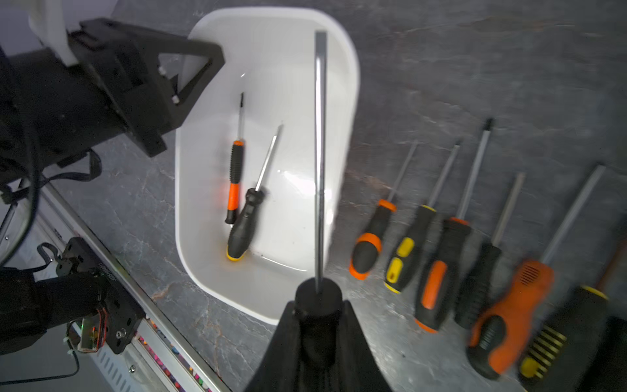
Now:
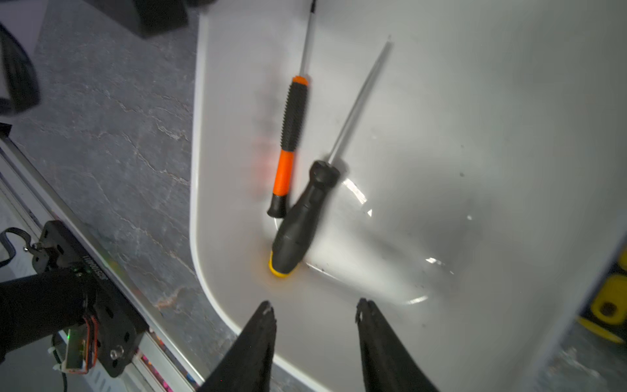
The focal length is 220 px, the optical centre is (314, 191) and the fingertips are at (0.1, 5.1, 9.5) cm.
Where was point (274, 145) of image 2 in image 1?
[226, 180]
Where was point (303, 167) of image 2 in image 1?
[244, 192]
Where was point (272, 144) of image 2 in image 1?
[224, 179]
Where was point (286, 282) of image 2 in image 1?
[238, 264]
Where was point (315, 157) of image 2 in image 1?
[249, 186]
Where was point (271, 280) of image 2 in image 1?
[229, 263]
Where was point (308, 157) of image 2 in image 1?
[246, 187]
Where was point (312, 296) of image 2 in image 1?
[252, 271]
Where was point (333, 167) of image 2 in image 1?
[260, 191]
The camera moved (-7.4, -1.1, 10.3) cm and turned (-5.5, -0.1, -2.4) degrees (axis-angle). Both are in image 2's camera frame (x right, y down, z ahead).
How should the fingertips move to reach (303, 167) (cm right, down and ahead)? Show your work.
Same point in image 1: (244, 192)
Lens distortion: small
With the camera's turn undone = (244, 192) rotated by (5.5, 0.1, 2.4) degrees = (245, 168)
Shift in x = 245 - 303 = -58 px
Pixels from centre = 245 - 314 = -69 px
Depth = (focal length * move right - pixels from centre * move ahead) / shift = (220 * (-7.4) - (-69) * 10.3) / (-58) = (-1628 - (-710.7)) / (-58) = -917.3 / (-58) = 15.8 cm
Right of the camera = (x - centre x) * depth / focal length = (303 - 314) * 15.8 / 220 = -0.8 cm
Down from the camera = (y - centre y) * depth / focal length = (167 - 191) * 15.8 / 220 = -1.7 cm
From the fingertips = (right, down, depth) - fingertips = (-0.8, -1.7, 15.8) - (0.1, 5.1, 9.5) = (-0.9, -6.8, 6.3) cm
Between the fingers? no
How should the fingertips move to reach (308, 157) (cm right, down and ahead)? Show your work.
Same point in image 1: (246, 187)
Lens distortion: small
With the camera's turn undone = (246, 187) rotated by (5.5, 0.1, 2.4) degrees = (247, 163)
Shift in x = 247 - 308 = -61 px
Pixels from centre = 247 - 314 = -67 px
Depth = (focal length * move right - pixels from centre * move ahead) / shift = (220 * (-7.4) - (-67) * 10.3) / (-61) = (-1628 - (-690.1)) / (-61) = -937.9 / (-61) = 15.4 cm
Right of the camera ≈ -0.4 cm
Down from the camera ≈ -2.2 cm
From the fingertips = (right, down, depth) - fingertips = (-0.4, -2.2, 15.4) - (0.1, 5.1, 9.5) = (-0.5, -7.3, 5.9) cm
Between the fingers? no
